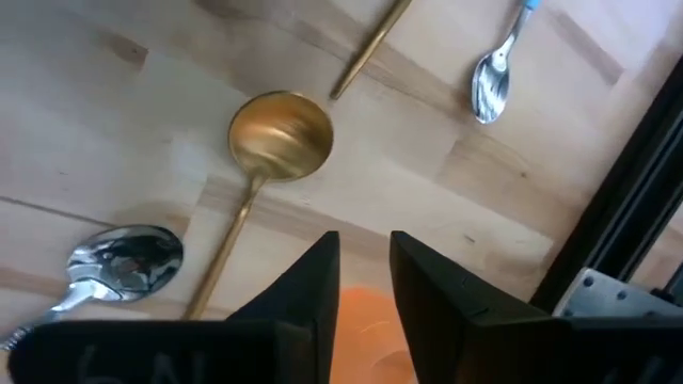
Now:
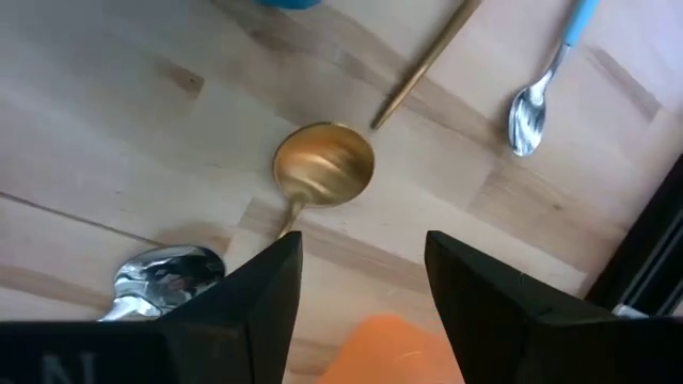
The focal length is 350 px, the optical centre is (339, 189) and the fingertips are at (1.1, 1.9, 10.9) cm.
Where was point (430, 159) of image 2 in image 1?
[393, 128]
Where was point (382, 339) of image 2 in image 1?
[349, 311]
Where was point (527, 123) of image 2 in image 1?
[490, 89]
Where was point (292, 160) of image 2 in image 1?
[248, 133]
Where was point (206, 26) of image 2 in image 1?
out of view
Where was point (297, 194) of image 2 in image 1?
[256, 169]
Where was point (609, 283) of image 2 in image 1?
[574, 249]
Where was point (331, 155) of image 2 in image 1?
[288, 126]
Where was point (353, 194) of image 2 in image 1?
[314, 167]
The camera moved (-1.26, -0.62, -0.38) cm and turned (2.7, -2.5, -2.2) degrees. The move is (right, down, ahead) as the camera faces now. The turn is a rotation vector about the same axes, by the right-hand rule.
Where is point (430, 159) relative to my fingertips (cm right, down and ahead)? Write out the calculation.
Match in image 1: (393, 128)
Lens distortion: small
Without the rotation = (393, 128) rotated by (-2.7, 2.5, 2.2) degrees = (410, 147)
Shift in x = 410 - 430 = -20 px
Pixels from centre = 410 - 339 = 71 px
Depth = (focal length * move right - pixels from centre * move ahead) / shift = (350 * (-1.26) - 71 * (-0.38)) / (-20) = (-441 - (-26.98)) / (-20) = -414.02 / (-20) = 20.7 cm
Right of the camera = (x - centre x) * depth / focal length = (430 - 339) * 20.7 / 350 = 5.4 cm
Down from the camera = (y - centre y) * depth / focal length = (159 - 189) * 20.7 / 350 = -1.8 cm
From the fingertips = (right, down, depth) - fingertips = (5.4, -1.8, 20.7) - (1.1, 1.9, 10.9) = (4.3, -3.7, 9.8) cm
Between the fingers? no
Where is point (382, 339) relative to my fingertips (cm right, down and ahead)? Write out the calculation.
Match in image 1: (349, 311)
Lens distortion: small
Without the rotation = (349, 311) rotated by (-2.7, 2.5, 2.2) degrees = (360, 331)
Shift in x = 360 - 382 = -22 px
Pixels from centre = 360 - 339 = 21 px
Depth = (focal length * move right - pixels from centre * move ahead) / shift = (350 * (-1.26) - 21 * (-0.38)) / (-22) = (-441 - (-7.98)) / (-22) = -433.02 / (-22) = 19.7 cm
Right of the camera ≈ 2.5 cm
Down from the camera ≈ 8.6 cm
From the fingertips = (right, down, depth) - fingertips = (2.5, 8.6, 19.7) - (1.1, 1.9, 10.9) = (1.4, 6.7, 8.8) cm
Between the fingers? no
